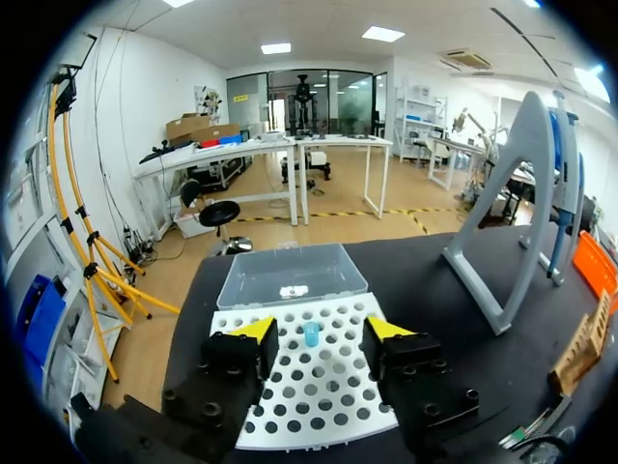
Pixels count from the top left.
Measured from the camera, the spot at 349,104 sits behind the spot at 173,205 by 2.9 m.
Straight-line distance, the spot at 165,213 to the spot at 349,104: 5.0 m.
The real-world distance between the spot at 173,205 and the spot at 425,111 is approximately 5.0 m.
